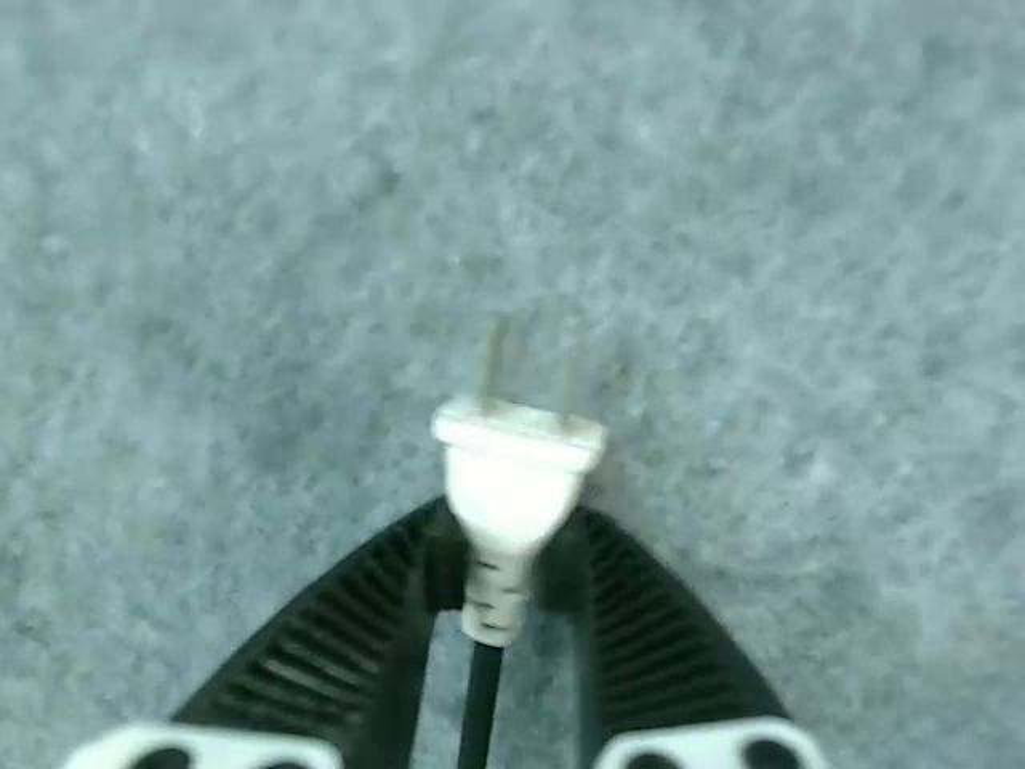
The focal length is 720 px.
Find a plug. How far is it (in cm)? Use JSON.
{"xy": [518, 460], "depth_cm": 10.2}
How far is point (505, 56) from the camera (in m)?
0.094
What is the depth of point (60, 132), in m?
0.117
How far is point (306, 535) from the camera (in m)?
0.130
